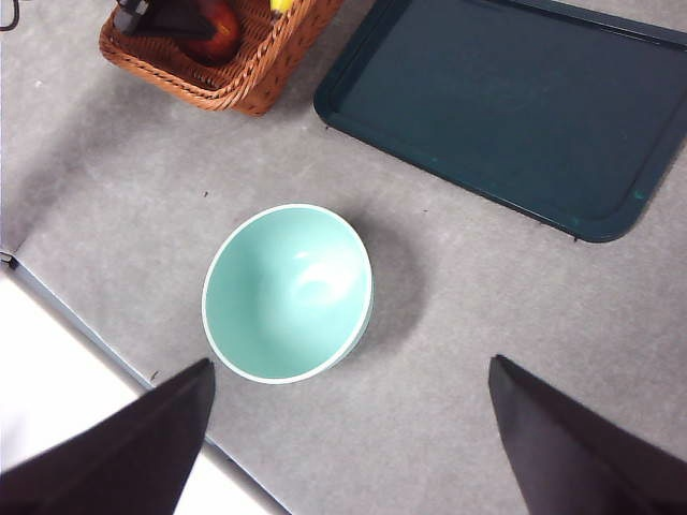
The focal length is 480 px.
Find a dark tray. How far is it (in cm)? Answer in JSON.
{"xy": [515, 107], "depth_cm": 36.0}
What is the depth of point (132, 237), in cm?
43.8
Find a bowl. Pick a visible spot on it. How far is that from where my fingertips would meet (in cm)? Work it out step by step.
Where the fingertips would meet: pixel (356, 372), depth ≈ 12.3 cm
Bowl: pixel (288, 293), depth ≈ 36.4 cm
Ahead = object depth - fingertip depth = 36.4 - 12.3 = 24.1 cm
Right of the fingertips ≈ -4.9 cm
Down from the fingertips ≈ -0.2 cm
Total distance = √(ahead² + right² + down²) = √(24.1² + (-4.9)² + (-0.2)²) = 24.6 cm
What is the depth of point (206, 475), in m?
0.349
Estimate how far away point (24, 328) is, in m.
0.443
